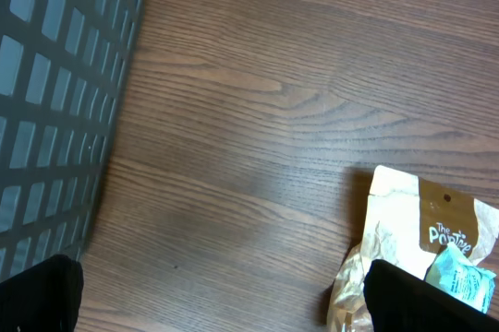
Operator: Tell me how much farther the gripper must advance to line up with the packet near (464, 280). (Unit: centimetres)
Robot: 10.2
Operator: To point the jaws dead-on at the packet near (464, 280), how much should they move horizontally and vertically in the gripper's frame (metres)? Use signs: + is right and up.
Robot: [+0.195, -0.113]
